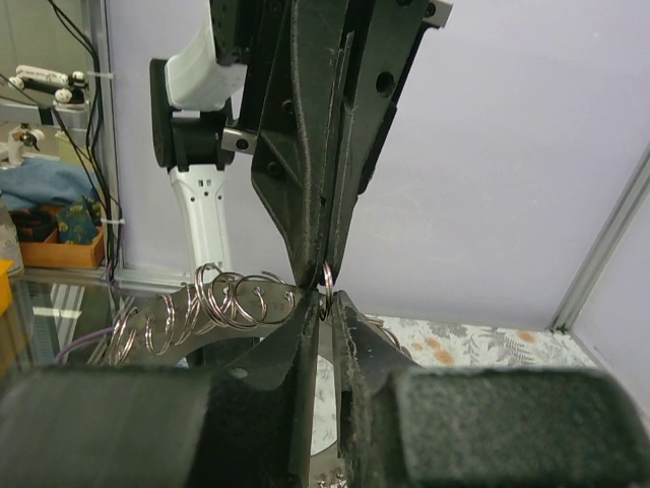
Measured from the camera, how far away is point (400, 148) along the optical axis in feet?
2.443

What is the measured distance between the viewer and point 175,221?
2.559 ft

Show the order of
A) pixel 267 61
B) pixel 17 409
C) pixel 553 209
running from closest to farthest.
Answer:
pixel 17 409
pixel 267 61
pixel 553 209

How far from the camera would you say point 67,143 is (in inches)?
43.64

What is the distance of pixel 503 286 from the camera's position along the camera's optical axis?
0.910 m

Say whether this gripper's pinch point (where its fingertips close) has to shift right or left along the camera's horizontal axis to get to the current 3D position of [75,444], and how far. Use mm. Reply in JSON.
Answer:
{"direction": "left", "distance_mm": 19}

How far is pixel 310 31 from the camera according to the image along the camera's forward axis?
0.474 feet

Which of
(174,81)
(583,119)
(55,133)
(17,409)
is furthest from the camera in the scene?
(55,133)

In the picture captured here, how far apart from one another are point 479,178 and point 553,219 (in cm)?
19.9

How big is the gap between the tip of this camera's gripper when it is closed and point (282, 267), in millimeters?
712

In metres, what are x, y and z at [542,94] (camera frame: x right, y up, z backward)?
(0.387, 0.279, -0.711)

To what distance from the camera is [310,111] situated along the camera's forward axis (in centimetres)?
14.5

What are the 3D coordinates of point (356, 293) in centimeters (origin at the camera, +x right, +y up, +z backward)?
(6.3, -10.0, -89.3)

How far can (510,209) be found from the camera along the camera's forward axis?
81.9cm

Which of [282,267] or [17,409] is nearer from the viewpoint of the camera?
[17,409]

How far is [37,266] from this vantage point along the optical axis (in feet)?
2.465

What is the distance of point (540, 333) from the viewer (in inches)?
34.75

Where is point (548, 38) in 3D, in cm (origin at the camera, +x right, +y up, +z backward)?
(37.4, 35.7, -66.7)

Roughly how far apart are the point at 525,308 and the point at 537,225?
0.727ft

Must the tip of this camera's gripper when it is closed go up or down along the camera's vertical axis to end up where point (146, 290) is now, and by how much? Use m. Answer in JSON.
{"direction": "down", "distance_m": 0.064}

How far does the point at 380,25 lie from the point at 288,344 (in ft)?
0.404

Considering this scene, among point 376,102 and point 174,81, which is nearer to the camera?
point 376,102

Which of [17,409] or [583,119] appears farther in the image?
[583,119]

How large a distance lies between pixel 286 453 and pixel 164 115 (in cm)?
47.8

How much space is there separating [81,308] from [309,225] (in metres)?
0.708

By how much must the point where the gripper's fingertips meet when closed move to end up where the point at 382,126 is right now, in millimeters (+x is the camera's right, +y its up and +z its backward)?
(26, 76, -39)

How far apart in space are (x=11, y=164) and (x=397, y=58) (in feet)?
4.515
